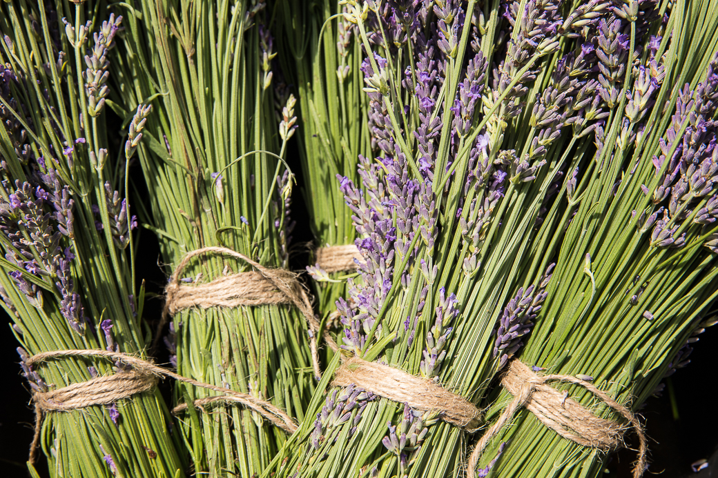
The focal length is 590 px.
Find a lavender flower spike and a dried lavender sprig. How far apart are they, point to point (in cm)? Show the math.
Lavender flower spike: at (137, 129), depth ≈ 30.0 cm
Dried lavender sprig: at (99, 65), depth ≈ 29.8 cm
Difference across the image ≈ 3.6 cm
Depth difference = 30.0 - 29.8 = 0.2 cm
Distance = √(difference across the image² + depth difference²) = √(3.6² + 0.2²) = 3.6 cm
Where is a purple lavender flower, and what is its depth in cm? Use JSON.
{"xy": [519, 318], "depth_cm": 29.5}
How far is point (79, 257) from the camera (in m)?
0.300
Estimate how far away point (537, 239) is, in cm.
29.9
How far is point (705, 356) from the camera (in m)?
0.425
